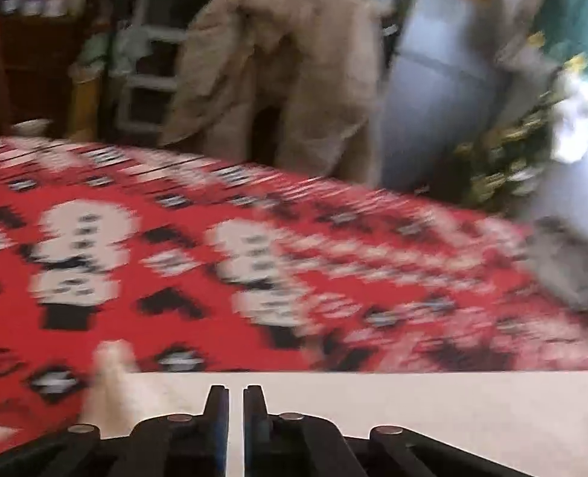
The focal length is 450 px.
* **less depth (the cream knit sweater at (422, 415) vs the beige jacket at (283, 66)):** The cream knit sweater
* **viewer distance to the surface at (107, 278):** 262mm
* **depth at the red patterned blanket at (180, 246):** 316mm
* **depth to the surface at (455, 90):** 1623mm
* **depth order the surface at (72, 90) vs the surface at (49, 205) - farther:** The surface at (72, 90)
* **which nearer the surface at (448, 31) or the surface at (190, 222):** The surface at (190, 222)
